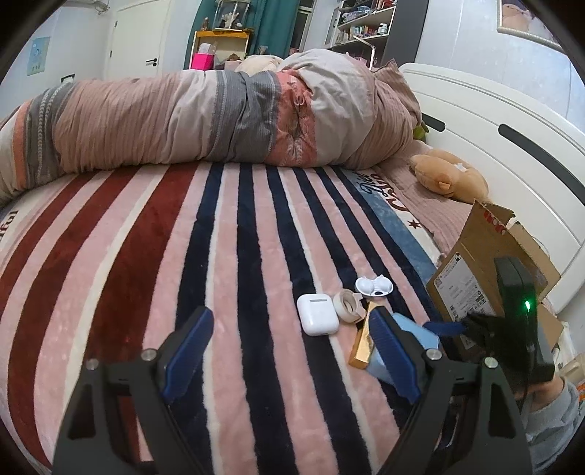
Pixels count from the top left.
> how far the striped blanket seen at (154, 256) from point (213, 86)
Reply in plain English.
They're about 15.4 in apart.
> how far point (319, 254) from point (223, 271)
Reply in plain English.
They're about 5.6 in apart.
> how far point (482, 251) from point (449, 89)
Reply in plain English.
They're about 40.9 in apart.
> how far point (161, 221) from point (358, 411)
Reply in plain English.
They're about 14.5 in apart.
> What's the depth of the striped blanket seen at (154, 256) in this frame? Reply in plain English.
That's 10.2 in.
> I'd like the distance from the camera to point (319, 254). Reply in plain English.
It's about 13.2 in away.
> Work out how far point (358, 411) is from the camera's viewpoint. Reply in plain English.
Approximately 6.6 in.
